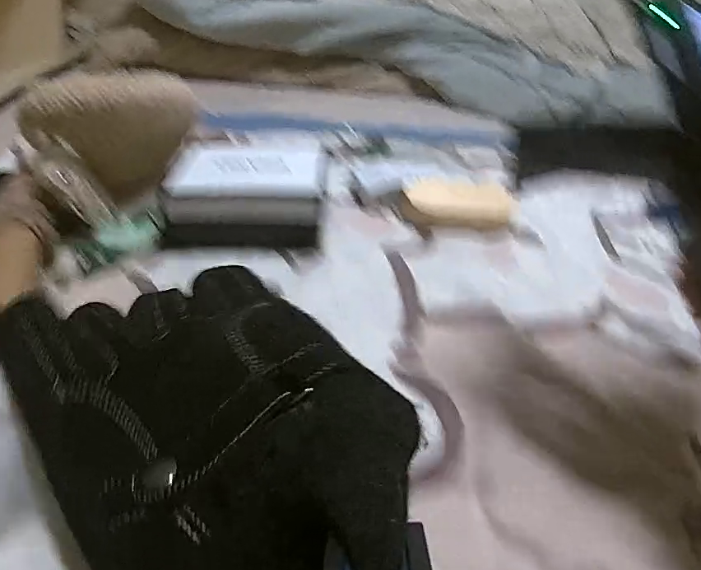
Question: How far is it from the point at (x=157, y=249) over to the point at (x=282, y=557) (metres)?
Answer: About 0.286 m.

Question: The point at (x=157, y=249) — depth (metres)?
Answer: Approximately 0.348 m.

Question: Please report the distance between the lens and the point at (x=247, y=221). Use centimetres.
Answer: Roughly 34.8 cm from the viewpoint.

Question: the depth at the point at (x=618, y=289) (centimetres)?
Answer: Roughly 35.3 cm from the viewpoint.

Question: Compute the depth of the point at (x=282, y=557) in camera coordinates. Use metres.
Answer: The depth is 0.106 m.

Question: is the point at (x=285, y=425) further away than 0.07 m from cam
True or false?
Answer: True.

